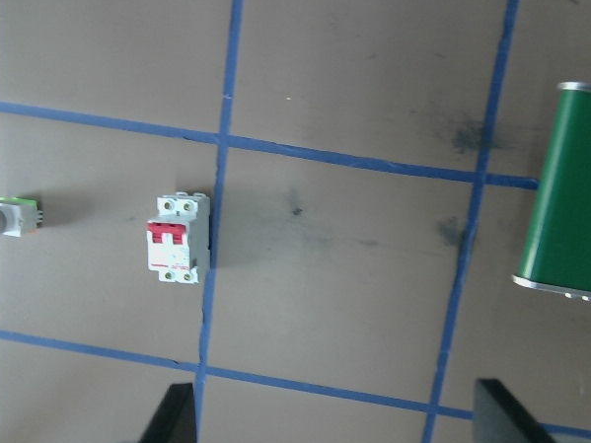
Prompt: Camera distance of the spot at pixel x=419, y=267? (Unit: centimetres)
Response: 44.2 centimetres

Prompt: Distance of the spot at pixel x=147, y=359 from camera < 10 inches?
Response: No

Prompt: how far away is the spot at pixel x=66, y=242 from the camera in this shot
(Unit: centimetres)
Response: 46.7 centimetres

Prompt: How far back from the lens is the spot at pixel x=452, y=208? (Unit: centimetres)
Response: 43.0 centimetres

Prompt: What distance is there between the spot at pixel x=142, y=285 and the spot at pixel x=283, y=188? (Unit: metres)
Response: 0.177 metres

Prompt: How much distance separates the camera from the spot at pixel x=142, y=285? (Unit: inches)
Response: 18.4 inches

